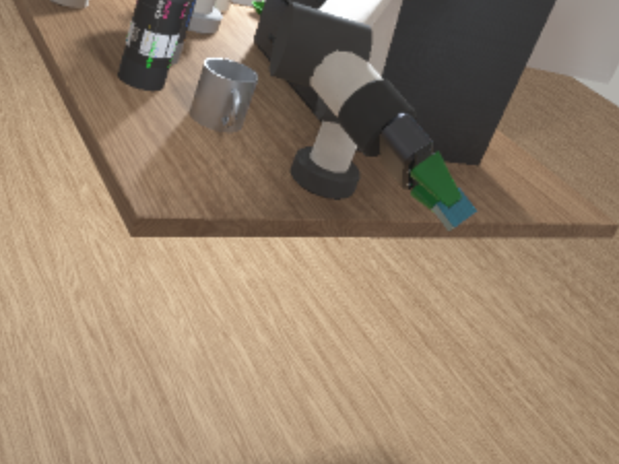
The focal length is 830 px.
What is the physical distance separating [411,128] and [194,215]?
0.373m

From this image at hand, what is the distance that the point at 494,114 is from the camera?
1432mm

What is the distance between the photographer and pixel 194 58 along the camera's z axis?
4.848 feet

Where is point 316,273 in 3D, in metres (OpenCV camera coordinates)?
(0.024, 0.131, 2.774)

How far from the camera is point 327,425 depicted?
7.151 feet

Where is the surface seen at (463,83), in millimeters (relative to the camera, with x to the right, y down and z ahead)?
(255, -246, 1364)

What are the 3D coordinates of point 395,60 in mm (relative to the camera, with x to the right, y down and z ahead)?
(134, -268, 1283)

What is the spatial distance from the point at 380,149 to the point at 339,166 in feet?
1.312

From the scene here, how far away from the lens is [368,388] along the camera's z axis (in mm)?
2361

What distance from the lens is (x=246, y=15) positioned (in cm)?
181.3

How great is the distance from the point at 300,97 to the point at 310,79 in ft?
2.268

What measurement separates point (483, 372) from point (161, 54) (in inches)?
66.98

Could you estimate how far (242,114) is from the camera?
1.255m

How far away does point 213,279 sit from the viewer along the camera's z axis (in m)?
2.549

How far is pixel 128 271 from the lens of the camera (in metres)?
2.442

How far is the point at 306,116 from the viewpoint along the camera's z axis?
55.83 inches
